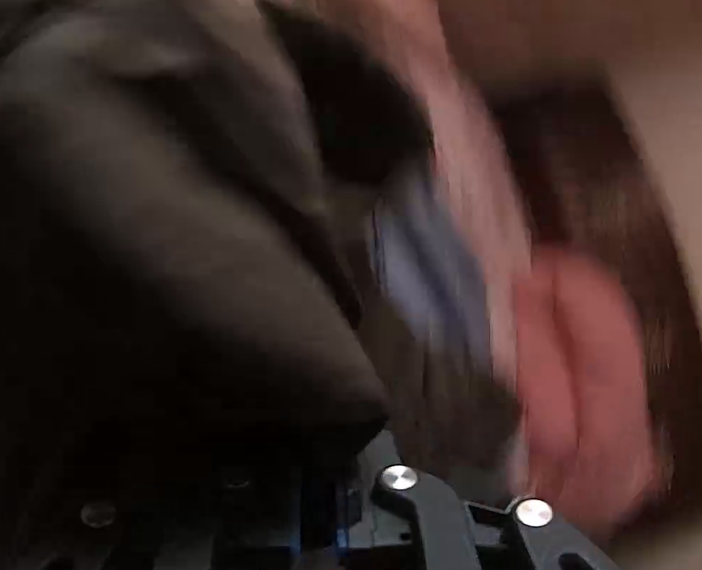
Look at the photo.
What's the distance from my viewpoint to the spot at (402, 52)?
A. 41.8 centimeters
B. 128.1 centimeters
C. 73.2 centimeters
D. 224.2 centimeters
C.
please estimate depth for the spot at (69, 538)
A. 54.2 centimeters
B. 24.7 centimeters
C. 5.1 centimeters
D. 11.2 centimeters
C.
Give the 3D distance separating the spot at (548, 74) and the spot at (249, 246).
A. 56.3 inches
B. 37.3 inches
A.
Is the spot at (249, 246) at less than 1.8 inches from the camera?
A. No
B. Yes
A.
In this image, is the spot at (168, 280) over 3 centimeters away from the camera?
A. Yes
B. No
A.
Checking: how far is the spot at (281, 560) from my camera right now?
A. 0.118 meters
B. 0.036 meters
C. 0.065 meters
C.
